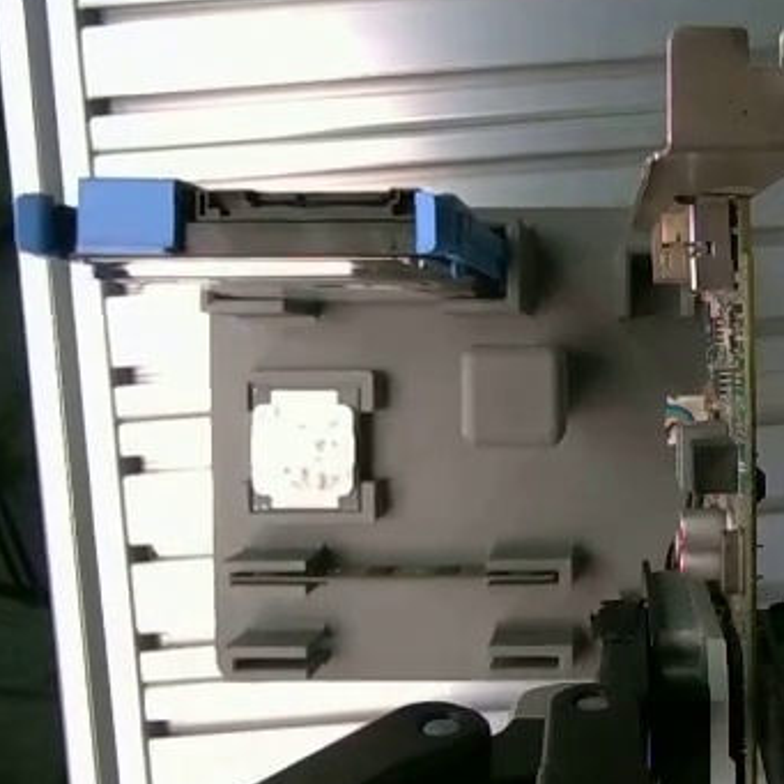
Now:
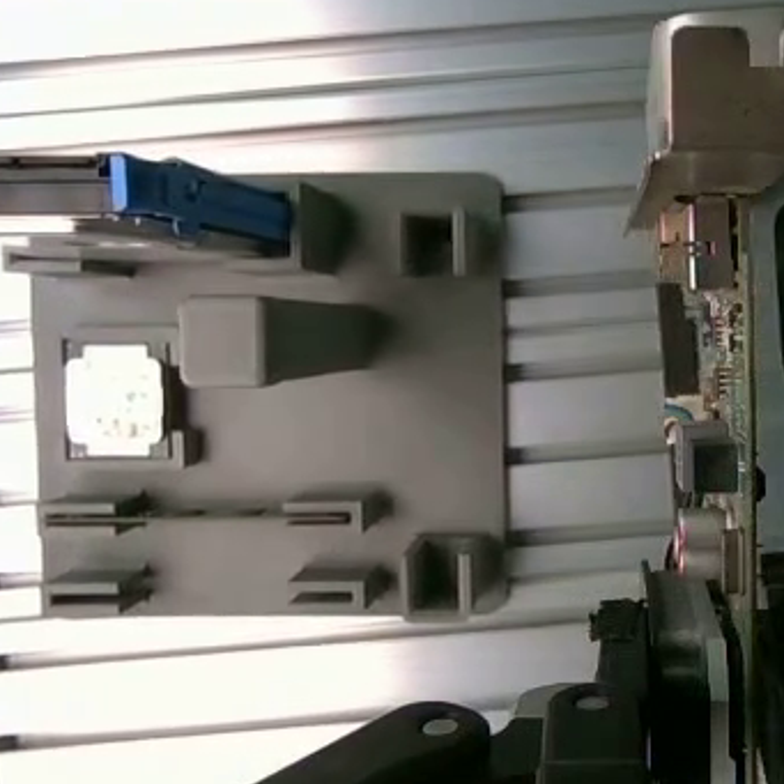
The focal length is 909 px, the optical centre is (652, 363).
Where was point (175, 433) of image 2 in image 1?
[366, 484]
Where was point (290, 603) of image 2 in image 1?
[490, 668]
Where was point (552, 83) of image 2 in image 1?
hidden
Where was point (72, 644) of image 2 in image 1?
[240, 709]
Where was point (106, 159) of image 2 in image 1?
[406, 197]
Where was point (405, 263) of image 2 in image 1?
[628, 304]
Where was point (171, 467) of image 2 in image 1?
[359, 521]
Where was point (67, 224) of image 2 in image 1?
[347, 266]
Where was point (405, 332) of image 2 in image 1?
[613, 377]
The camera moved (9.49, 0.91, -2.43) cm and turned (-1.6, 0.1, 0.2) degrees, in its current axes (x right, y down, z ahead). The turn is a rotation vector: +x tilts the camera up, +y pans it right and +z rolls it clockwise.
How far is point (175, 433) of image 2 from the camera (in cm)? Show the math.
Match in image 1: (366, 484)
Lens distortion: small
Without the rotation = (366, 484) rotated by (1.6, -0.1, -0.2) degrees = (366, 459)
Disparity in x = 366 - 175 = 191 px
Pixels from centre = 366 - 652 = -286 px
Depth = (focal length × move right - pixels from centre × move ahead) / disparity = (909 × 9.49 - (-286) × (-2.43)) / 191 = (8626.41 - 694.98) / 191 = 7931.43 / 191 = 41.5 cm
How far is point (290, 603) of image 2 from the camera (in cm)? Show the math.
Match in image 1: (490, 668)
Lens distortion: small
Without the rotation = (490, 668) rotated by (1.6, -0.1, -0.2) degrees = (491, 641)
Disparity in x = 491 - 290 = 201 px
Pixels from centre = 491 - 652 = -161 px
Depth = (focal length × move right - pixels from centre × move ahead) / disparity = (909 × 9.49 - (-161) × (-2.43)) / 201 = (8626.41 - 391.23) / 201 = 8235.18 / 201 = 41.0 cm
